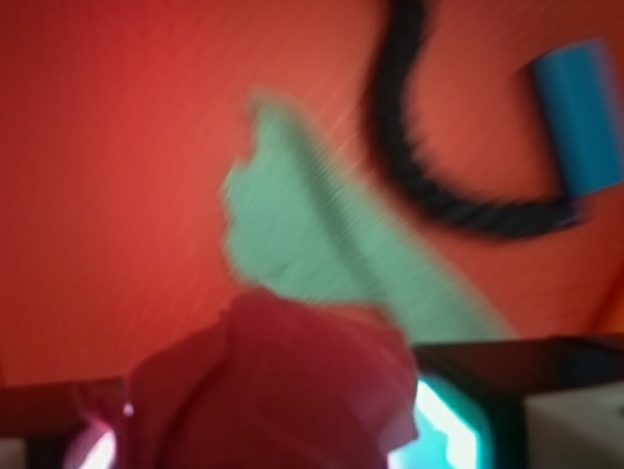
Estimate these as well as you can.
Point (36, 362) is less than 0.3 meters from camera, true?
yep

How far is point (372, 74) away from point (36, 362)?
0.196 meters

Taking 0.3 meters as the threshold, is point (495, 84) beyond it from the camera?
nope

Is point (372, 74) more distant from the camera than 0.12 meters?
yep

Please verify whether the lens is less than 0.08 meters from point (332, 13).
nope

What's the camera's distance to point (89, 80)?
0.165 meters

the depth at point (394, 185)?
0.179 meters

